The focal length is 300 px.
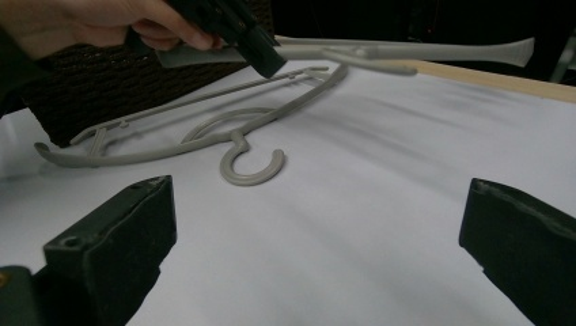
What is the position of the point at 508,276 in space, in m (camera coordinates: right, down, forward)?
(0.057, 0.029, 0.075)

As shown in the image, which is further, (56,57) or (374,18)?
(374,18)

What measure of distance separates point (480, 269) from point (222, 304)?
6.49 inches

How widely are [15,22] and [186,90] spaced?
21.6 cm

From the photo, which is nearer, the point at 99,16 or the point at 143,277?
the point at 143,277

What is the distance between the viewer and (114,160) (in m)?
0.323

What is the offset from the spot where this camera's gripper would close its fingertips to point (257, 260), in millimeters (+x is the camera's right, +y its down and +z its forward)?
(-30, 63, 99)

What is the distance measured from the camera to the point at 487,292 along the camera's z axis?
0.173 meters

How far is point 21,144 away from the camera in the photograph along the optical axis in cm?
40.2

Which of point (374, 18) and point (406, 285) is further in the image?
point (374, 18)

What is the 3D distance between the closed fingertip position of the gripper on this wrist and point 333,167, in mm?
169

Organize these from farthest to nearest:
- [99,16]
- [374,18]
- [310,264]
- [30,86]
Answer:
[374,18] → [30,86] → [99,16] → [310,264]

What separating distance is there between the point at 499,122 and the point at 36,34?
1.446ft

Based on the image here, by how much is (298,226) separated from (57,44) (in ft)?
0.891

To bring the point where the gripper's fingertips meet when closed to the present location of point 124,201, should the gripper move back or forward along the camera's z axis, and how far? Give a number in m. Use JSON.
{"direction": "back", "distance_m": 0.037}

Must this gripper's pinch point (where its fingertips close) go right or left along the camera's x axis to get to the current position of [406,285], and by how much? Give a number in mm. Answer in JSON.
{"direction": "right", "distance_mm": 65}

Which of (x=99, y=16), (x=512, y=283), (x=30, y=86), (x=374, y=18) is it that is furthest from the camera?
(x=374, y=18)

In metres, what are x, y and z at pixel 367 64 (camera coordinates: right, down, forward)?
(0.069, -0.085, 0.255)

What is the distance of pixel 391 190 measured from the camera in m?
0.245

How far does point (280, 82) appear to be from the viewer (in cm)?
44.3

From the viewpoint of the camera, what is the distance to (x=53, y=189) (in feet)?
1.019

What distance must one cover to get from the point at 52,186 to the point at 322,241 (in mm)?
297

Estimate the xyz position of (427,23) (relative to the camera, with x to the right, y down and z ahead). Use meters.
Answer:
(0.683, -0.681, 1.436)

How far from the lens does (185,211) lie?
0.259m

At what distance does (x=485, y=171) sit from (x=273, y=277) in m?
0.197

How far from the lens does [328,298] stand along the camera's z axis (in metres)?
0.183

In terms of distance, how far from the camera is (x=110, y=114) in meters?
0.387
